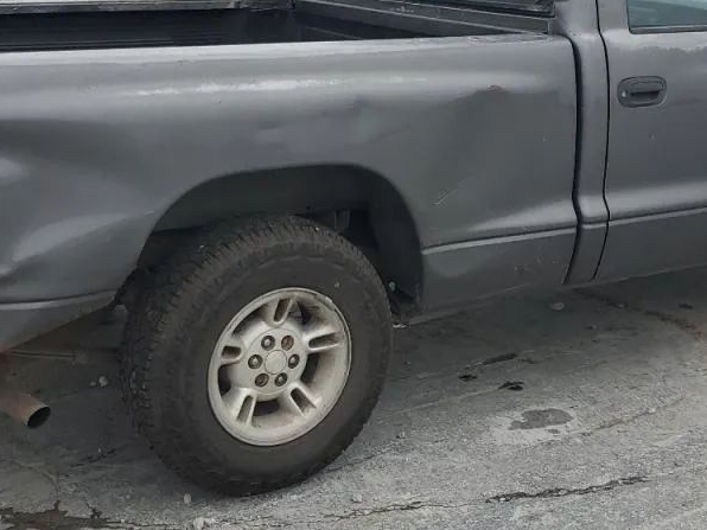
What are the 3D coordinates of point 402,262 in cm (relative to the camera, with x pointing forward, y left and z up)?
(364, -16, 1)

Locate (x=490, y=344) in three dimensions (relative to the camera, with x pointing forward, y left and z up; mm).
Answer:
(4750, -562, -324)

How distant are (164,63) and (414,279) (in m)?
1.09

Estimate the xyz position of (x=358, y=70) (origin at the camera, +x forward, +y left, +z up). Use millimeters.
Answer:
(3287, -15, 563)

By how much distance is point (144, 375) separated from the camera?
3.14 meters

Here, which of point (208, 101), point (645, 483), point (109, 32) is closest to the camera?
point (208, 101)

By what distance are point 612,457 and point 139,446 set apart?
61.2 inches

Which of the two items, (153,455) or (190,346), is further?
(153,455)

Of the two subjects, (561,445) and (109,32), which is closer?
(561,445)

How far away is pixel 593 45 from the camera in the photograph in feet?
12.3

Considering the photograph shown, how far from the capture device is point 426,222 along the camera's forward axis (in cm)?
351

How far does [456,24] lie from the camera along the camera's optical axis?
405 cm

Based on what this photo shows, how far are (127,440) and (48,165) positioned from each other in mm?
1288

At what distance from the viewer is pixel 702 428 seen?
13.2ft

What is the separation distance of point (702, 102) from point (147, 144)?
6.79 feet

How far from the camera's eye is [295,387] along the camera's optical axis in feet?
11.3

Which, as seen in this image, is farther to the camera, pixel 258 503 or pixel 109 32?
pixel 109 32

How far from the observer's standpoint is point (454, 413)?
13.5 feet

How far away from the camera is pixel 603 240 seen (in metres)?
3.92

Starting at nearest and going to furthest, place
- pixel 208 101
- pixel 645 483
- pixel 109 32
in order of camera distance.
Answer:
pixel 208 101
pixel 645 483
pixel 109 32

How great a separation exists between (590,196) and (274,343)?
123 cm

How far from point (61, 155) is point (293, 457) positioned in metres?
1.17

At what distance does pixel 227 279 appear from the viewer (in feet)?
10.3
